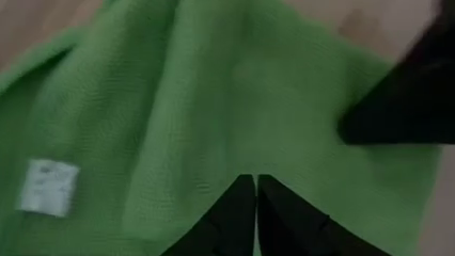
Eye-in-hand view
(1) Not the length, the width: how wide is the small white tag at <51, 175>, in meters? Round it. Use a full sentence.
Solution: From the image, the width of the small white tag at <51, 175> is estimated at 0.02 m.
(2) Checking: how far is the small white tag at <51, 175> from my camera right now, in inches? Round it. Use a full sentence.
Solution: The range from the camera to the small white tag at <51, 175> is 6 in.
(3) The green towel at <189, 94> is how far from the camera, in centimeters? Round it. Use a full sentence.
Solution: Along the camera's viewing axis, the green towel at <189, 94> is 15 cm out.
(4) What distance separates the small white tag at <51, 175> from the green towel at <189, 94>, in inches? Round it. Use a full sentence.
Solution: The segment joining the small white tag at <51, 175> and the green towel at <189, 94> has a length of 3 in.
